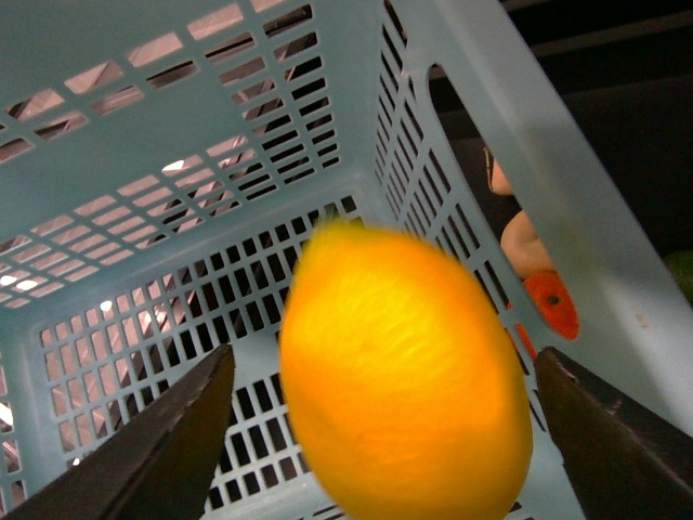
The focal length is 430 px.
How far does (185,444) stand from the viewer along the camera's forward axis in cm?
7.6

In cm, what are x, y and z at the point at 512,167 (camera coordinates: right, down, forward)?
(4.8, -2.9, 12.5)

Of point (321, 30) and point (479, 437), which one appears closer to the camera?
point (479, 437)

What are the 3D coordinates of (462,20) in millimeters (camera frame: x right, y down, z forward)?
(35, -74, 129)

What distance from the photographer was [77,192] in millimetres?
239

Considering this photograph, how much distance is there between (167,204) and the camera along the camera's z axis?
0.291 metres

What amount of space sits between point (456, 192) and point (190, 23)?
136mm

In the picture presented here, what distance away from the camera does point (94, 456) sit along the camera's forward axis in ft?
0.215

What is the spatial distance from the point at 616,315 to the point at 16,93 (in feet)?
0.755

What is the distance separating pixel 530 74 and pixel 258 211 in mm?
240

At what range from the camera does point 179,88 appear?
20.6 centimetres

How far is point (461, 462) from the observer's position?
0.090 meters

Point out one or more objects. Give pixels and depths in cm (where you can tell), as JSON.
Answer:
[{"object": "yellow lemon", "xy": [405, 374]}, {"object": "pale blue basket", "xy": [164, 164], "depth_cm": 24.5}]

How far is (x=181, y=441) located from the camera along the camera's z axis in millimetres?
74

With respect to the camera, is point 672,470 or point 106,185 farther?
point 106,185

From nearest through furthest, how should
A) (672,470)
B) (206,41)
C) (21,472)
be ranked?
(672,470), (206,41), (21,472)

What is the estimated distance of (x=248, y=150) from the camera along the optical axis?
0.261 m

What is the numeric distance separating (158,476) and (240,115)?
0.206 metres
